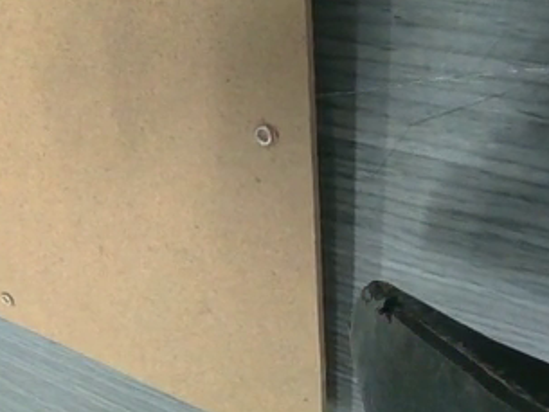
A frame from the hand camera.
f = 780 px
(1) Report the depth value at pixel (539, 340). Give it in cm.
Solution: 16.6
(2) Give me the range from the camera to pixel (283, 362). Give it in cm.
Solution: 18.7
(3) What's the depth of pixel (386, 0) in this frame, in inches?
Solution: 5.8
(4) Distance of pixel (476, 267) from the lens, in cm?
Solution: 16.5
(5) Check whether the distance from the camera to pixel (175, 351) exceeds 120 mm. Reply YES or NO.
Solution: YES
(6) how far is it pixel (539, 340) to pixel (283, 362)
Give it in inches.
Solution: 2.2
